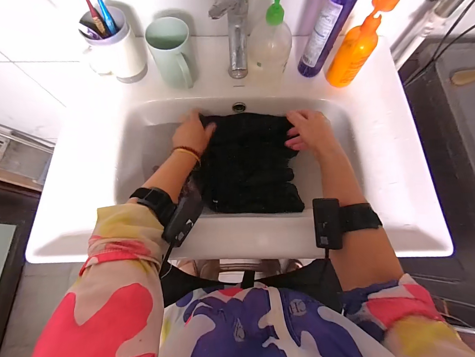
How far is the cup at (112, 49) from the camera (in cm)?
43.0
